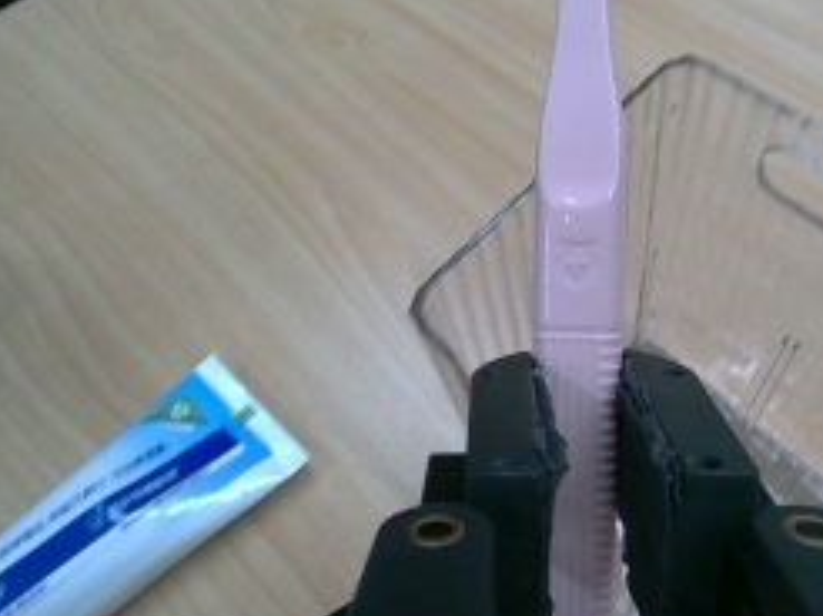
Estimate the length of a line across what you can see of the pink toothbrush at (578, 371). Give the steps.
True size: about 1.0 cm
Edges: (539, 371), (616, 372)
Apparent size = sqrt((616 - 539)^2 + (372 - 371)^2) = 77 px
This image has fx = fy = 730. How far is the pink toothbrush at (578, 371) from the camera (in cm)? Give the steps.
Depth = focal length * true size / apparent size = 730 * 1.0 / 77 = 9.5 cm
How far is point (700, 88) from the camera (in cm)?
16.5
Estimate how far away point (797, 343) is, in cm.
21.1
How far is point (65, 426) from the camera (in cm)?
26.8
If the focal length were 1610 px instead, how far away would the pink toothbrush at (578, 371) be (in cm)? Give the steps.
Depth = focal length * true size / apparent size = 1610 * 1.0 / 77 = 20.9 cm
